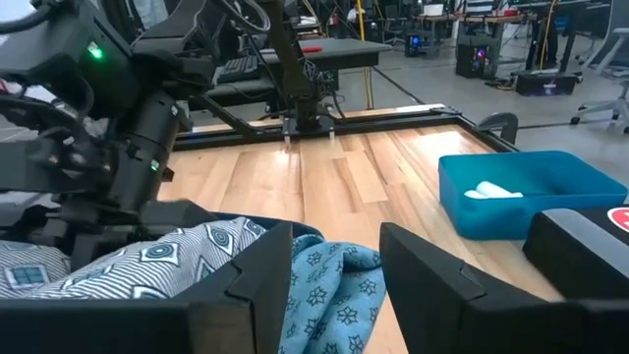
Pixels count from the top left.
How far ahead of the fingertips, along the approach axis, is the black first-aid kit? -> 16.5 cm
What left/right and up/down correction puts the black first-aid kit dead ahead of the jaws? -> Right by 24.1 cm and down by 10.6 cm
